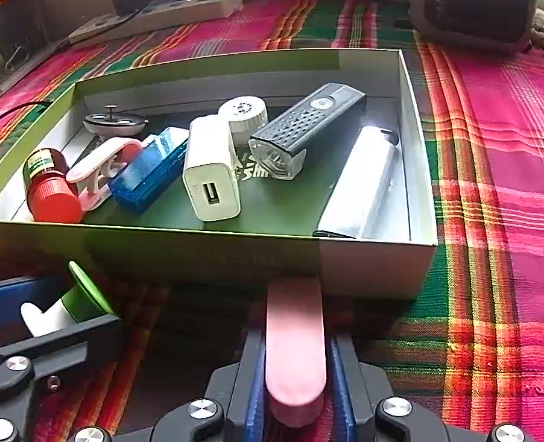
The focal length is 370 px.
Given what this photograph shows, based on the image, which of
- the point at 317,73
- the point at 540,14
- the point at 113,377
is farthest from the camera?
the point at 540,14

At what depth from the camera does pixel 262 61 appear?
21.9cm

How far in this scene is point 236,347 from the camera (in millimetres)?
130

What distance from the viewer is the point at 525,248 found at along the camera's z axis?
0.136 m

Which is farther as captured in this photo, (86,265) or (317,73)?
(317,73)

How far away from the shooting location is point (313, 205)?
0.555 feet

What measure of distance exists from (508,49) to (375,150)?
0.710ft

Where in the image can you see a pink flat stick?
(295, 346)

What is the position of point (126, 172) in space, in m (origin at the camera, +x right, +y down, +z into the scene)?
(-0.075, -0.026, 0.182)

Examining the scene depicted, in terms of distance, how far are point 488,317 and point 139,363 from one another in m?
0.136

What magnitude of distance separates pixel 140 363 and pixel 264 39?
308mm

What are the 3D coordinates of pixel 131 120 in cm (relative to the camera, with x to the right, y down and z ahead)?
(-9.0, -6.5, 22.1)

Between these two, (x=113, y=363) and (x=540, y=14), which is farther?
(x=540, y=14)

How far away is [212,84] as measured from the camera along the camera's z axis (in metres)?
0.234

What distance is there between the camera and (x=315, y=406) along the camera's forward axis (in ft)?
0.308

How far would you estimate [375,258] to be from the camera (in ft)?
0.379

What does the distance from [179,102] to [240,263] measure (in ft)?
0.533

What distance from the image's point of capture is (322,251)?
117 mm
